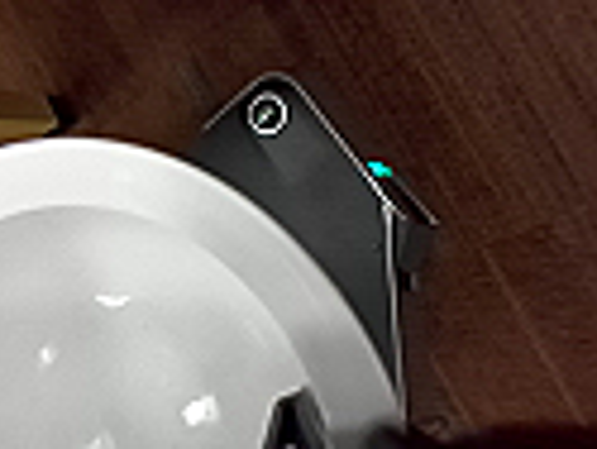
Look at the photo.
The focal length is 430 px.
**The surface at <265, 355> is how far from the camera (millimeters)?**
~169 millimeters.

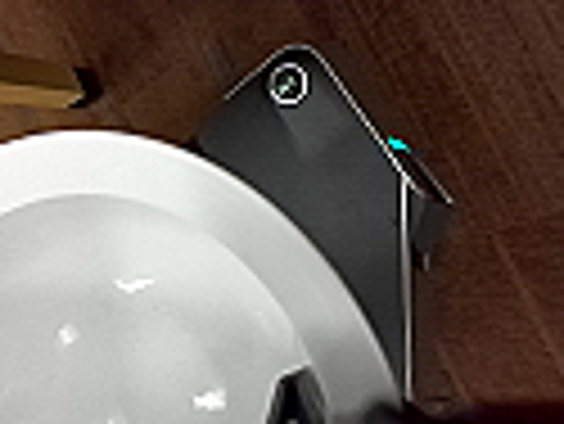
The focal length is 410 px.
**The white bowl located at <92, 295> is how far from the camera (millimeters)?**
~177 millimeters.

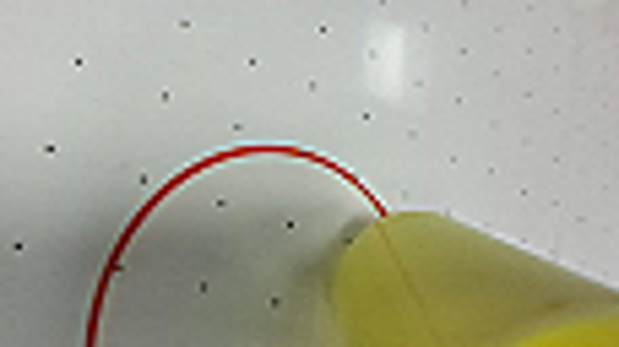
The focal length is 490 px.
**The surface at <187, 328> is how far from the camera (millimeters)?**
~138 millimeters.

